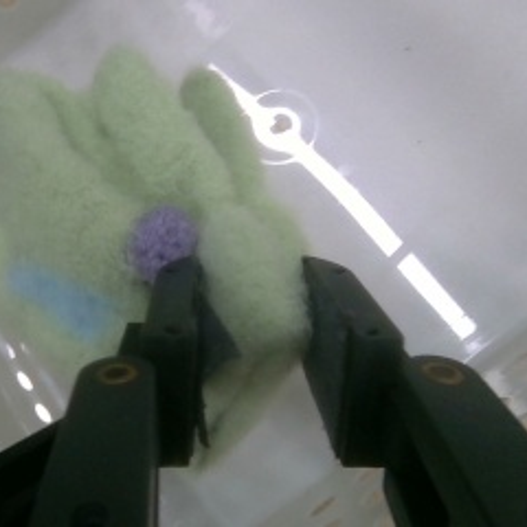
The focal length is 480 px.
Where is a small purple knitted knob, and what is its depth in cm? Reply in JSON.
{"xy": [163, 242], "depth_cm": 9.0}
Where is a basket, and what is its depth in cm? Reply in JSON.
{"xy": [479, 187], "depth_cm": 14.7}
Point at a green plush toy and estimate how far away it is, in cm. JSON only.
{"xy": [115, 154], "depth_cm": 9.7}
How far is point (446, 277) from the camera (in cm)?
14.4
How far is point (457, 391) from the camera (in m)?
0.064
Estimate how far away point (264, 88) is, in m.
0.167
